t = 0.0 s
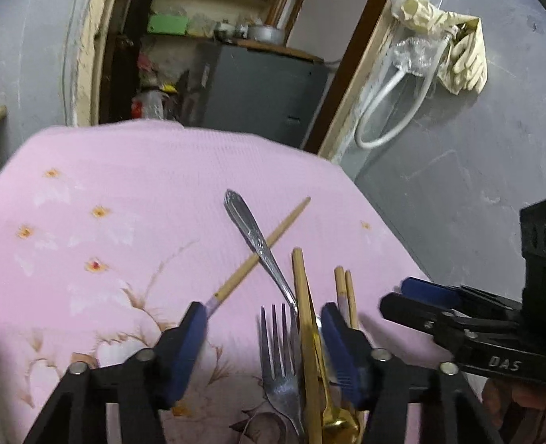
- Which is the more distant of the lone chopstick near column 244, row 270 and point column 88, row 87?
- Point column 88, row 87
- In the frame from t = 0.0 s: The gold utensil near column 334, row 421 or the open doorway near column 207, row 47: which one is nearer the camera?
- The gold utensil
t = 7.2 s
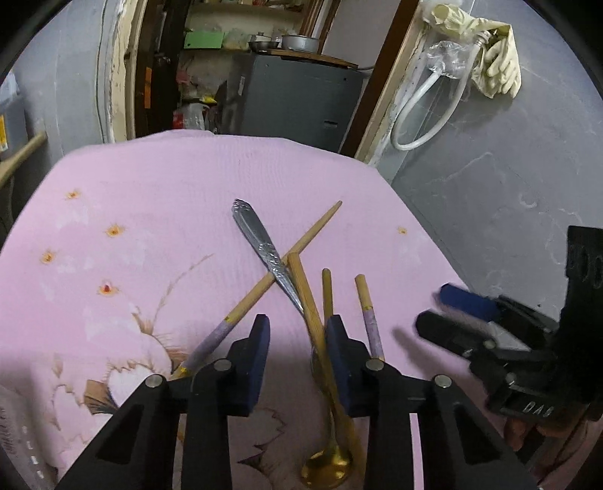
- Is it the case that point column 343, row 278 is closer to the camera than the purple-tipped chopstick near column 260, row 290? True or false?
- False
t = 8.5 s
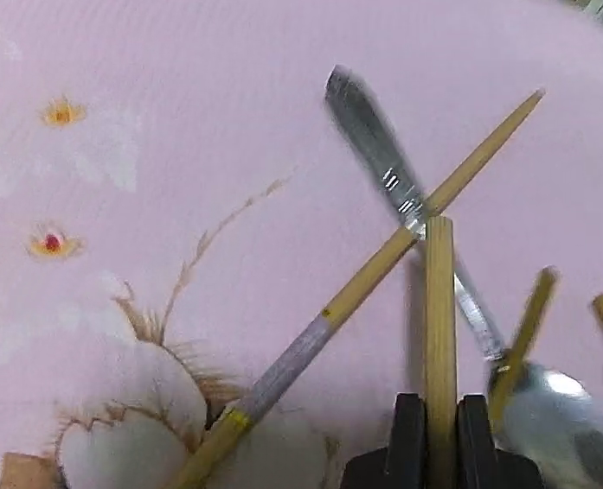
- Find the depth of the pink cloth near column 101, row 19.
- Around 184mm
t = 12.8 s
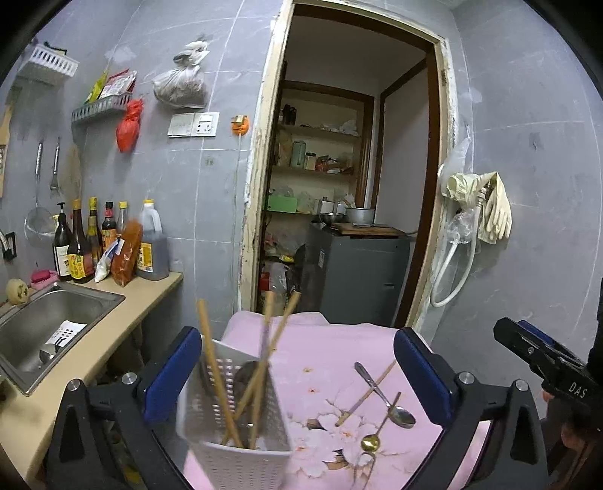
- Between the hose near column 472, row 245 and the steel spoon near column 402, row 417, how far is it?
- Around 648mm
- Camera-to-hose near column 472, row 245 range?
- Around 638mm
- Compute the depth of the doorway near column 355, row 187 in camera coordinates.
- Around 1953mm
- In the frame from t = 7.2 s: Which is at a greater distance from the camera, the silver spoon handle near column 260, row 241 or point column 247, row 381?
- The silver spoon handle near column 260, row 241
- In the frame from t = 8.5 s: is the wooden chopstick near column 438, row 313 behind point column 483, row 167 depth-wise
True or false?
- False
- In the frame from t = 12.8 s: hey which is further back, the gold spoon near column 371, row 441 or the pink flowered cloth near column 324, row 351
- The pink flowered cloth
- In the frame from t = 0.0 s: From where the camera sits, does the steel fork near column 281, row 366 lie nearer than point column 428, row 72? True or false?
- True
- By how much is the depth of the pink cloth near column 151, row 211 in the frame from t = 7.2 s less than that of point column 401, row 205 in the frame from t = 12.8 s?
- 1214mm
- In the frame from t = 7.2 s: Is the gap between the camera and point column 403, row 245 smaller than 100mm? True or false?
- False
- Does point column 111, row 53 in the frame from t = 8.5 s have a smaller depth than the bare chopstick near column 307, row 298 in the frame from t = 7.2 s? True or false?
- False
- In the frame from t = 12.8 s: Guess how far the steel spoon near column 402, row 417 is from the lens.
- Around 280mm
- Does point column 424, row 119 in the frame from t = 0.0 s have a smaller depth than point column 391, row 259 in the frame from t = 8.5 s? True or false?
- False
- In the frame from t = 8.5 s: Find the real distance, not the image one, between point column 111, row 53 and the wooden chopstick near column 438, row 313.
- Around 145mm
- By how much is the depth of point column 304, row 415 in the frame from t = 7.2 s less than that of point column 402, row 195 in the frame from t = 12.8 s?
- 1252mm
